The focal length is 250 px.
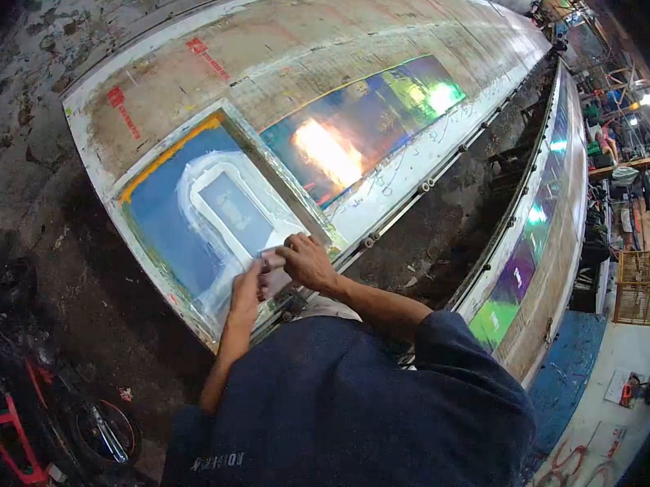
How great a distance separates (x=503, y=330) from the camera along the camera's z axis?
0.927 metres

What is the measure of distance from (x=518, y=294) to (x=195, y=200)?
1.439 meters

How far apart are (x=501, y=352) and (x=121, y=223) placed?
159.2 centimetres

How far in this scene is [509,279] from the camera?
951 millimetres

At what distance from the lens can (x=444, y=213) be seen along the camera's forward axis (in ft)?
5.764

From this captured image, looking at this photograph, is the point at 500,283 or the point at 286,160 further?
the point at 500,283

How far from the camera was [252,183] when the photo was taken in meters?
0.642

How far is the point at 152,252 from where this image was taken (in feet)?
1.743

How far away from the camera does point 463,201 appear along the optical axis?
5.913 feet

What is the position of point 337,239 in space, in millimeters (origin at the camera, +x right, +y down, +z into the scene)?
(33, -11, 666)

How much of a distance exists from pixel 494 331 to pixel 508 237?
17.22 inches

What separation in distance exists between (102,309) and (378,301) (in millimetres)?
1556

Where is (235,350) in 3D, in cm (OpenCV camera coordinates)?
(-16.5, 20.1, 41.5)

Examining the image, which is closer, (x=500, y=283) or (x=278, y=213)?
(x=278, y=213)

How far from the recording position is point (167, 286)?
1.744 feet

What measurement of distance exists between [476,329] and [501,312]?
209 millimetres

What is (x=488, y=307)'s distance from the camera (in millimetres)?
896

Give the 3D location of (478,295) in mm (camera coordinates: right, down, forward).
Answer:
(621, 201, 856)

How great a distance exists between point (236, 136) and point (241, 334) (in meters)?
0.520

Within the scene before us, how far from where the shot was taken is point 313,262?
0.514 m
